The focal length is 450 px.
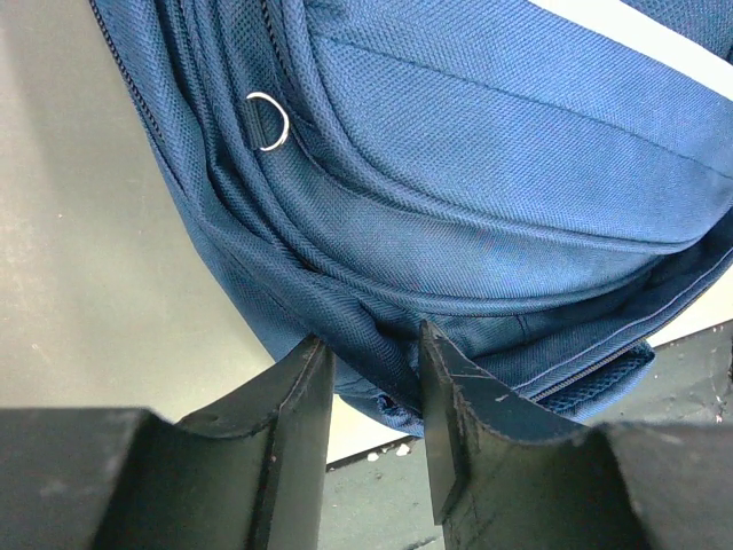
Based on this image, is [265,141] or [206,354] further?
[206,354]

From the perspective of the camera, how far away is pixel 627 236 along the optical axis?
6.00 inches

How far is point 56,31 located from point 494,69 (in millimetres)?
138

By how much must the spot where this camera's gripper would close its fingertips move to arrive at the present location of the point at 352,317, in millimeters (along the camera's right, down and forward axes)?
(-7, -7, -25)

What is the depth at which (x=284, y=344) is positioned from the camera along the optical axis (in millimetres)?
144

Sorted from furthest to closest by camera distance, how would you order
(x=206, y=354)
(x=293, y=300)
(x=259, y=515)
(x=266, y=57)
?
(x=206, y=354), (x=293, y=300), (x=266, y=57), (x=259, y=515)

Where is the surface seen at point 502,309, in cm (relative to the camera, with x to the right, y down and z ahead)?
(4.4, 1.2, 15.2)

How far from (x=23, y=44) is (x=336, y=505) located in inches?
8.69

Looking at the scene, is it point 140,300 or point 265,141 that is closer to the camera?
point 265,141

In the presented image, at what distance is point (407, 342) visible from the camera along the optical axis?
0.14 metres

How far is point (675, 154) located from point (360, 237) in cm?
11.1

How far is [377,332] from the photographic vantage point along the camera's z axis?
0.13 metres

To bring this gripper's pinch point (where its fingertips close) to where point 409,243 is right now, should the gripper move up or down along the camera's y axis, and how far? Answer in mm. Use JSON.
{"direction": "up", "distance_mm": 28}

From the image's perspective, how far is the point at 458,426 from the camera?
0.07 metres

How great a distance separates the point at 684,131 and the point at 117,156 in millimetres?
190

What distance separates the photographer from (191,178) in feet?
0.35

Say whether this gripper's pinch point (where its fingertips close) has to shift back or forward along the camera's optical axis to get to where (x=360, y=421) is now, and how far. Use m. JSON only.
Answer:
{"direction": "forward", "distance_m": 0.067}

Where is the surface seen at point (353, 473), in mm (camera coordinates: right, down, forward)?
(-9, 97, 218)

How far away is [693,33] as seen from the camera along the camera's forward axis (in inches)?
5.21

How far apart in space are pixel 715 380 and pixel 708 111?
0.31 meters

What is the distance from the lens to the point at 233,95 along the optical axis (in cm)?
10.5

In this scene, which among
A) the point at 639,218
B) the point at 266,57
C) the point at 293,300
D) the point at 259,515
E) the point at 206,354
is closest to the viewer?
the point at 259,515

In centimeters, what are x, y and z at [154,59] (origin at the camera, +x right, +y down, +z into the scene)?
(-4.8, -4.8, 9.8)

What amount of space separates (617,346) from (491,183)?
0.10 metres

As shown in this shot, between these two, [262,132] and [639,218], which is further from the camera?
[639,218]

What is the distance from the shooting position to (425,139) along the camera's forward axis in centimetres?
10.8

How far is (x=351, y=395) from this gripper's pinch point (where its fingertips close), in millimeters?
23
